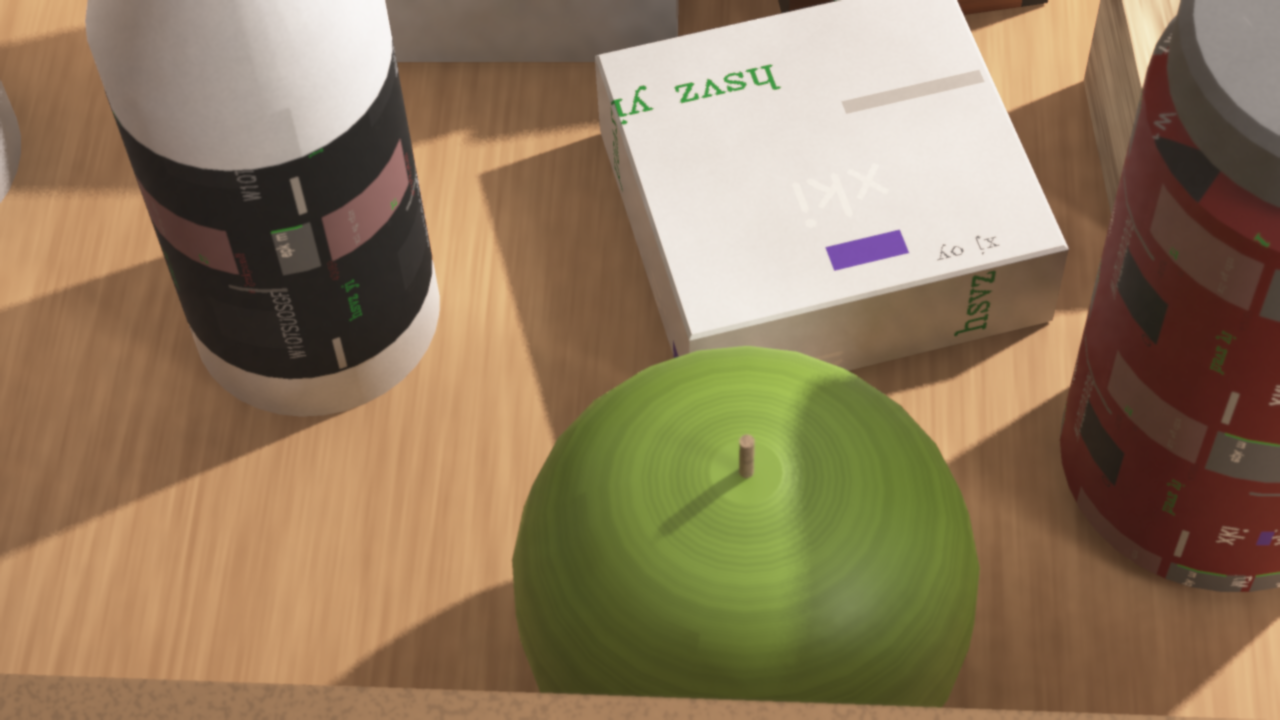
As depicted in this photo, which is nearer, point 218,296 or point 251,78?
point 251,78

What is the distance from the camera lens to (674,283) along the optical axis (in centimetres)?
46.7

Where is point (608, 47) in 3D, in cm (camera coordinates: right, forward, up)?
(-0.7, 52.9, 7.2)

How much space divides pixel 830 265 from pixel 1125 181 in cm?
8.8

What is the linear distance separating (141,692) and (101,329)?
0.191 metres

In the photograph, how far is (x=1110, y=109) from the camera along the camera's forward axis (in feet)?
1.644

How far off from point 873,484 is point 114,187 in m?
0.213

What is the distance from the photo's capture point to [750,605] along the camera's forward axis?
37.8 cm

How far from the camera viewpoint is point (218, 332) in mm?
465

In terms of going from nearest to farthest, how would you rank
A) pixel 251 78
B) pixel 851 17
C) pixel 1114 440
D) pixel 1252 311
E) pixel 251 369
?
pixel 1252 311, pixel 251 78, pixel 1114 440, pixel 251 369, pixel 851 17

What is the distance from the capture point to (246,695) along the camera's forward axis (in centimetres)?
32.1

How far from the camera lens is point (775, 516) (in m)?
0.382

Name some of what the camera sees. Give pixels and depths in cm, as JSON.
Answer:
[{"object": "box", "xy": [829, 184], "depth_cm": 47.9}]

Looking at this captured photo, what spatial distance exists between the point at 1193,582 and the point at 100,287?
240 mm

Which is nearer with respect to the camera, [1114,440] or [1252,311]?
[1252,311]

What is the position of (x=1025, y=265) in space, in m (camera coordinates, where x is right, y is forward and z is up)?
(0.079, 0.470, 0.019)

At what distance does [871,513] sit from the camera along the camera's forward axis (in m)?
0.386

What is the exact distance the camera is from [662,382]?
40.4 centimetres
